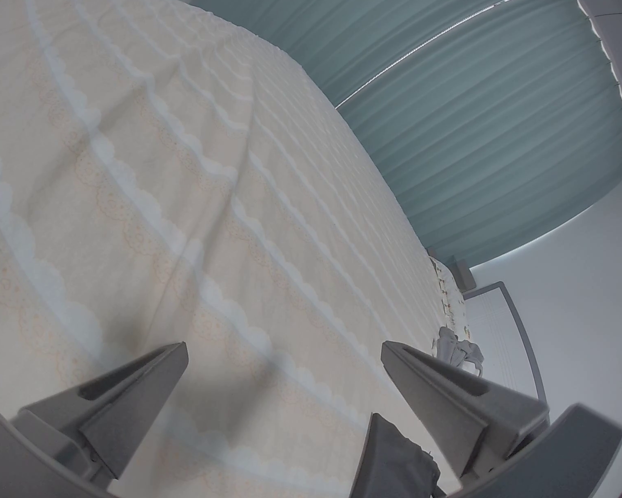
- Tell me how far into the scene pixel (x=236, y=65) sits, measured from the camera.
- About 311 mm
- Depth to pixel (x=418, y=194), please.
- About 1499 mm
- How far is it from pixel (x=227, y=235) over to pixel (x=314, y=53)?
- About 1652 mm
